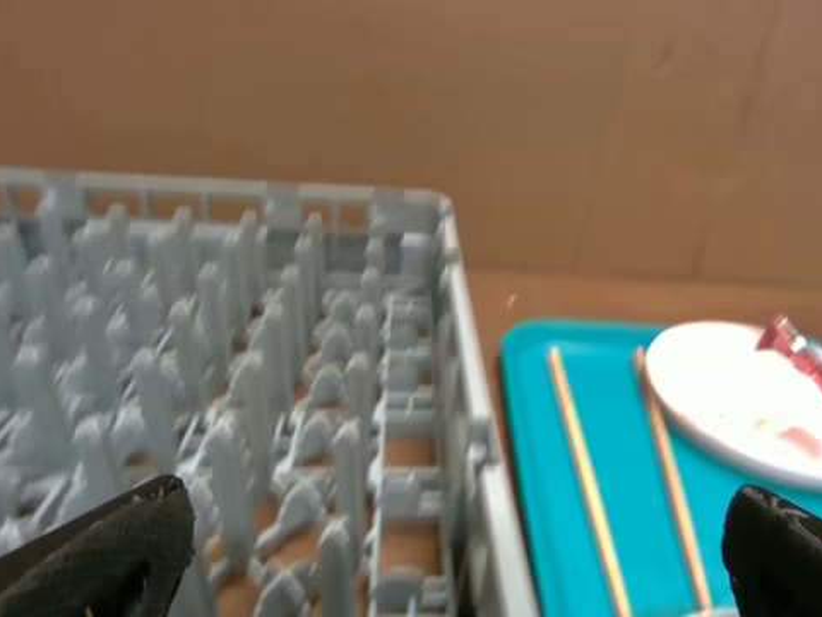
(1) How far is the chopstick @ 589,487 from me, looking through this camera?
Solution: approx. 33.6 centimetres
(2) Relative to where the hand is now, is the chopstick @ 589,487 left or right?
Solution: right
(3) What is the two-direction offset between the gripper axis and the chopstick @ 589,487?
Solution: right 7.9 centimetres / down 17.2 centimetres
